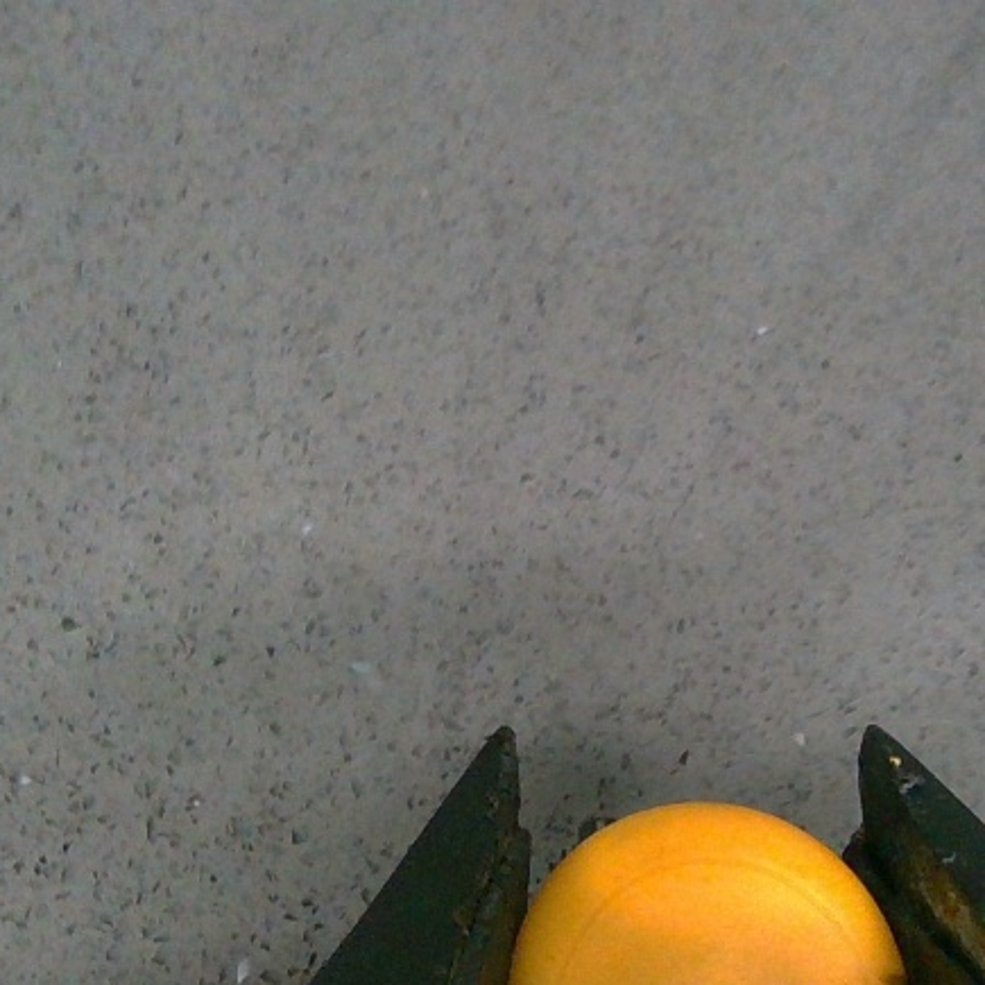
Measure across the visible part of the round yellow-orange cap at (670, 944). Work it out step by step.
Real size ≈ 3.4 cm
Edges: (517, 944), (893, 944)
Size in pixels = 893 - 517 = 376 px
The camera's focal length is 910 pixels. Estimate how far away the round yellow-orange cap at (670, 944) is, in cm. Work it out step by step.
Distance = focal length × real size / size in pixels = 910 × 3.4 / 376 = 8.2 cm
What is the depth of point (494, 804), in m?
0.08
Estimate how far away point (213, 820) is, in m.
0.17
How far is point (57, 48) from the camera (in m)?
0.26
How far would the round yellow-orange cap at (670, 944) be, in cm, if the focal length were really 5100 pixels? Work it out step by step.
Distance = focal length × real size / size in pixels = 5100 × 3.4 / 376 = 46.1 cm
